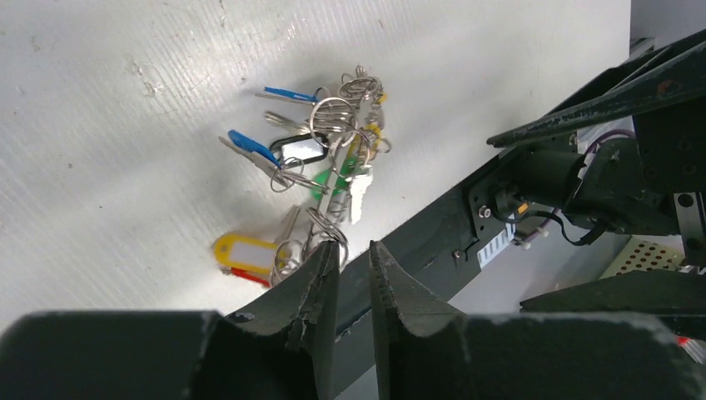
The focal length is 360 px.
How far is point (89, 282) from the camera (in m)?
0.223
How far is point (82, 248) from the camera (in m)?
0.217
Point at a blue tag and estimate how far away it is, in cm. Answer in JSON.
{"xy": [243, 142], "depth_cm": 24.4}
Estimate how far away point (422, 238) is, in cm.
37.1
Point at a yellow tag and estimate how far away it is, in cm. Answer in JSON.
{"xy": [243, 253], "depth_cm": 26.0}
